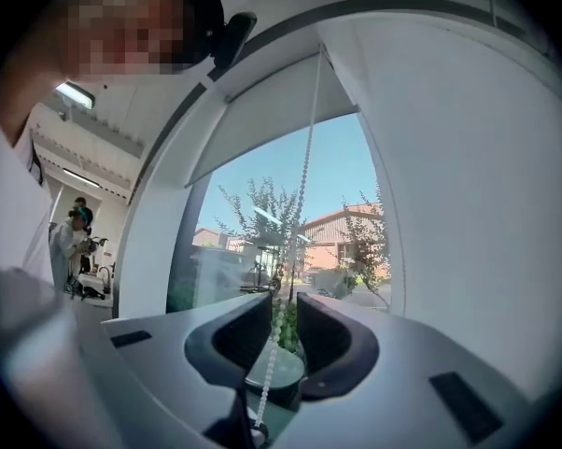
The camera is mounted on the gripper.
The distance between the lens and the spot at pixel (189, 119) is 25.7 inches.
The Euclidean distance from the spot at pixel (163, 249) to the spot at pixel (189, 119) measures 29.5 inches.
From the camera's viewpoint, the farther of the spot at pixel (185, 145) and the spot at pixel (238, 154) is the spot at pixel (185, 145).
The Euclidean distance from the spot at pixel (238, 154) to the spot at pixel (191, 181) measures 13.4 inches.
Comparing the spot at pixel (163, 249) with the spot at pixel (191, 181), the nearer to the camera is the spot at pixel (163, 249).
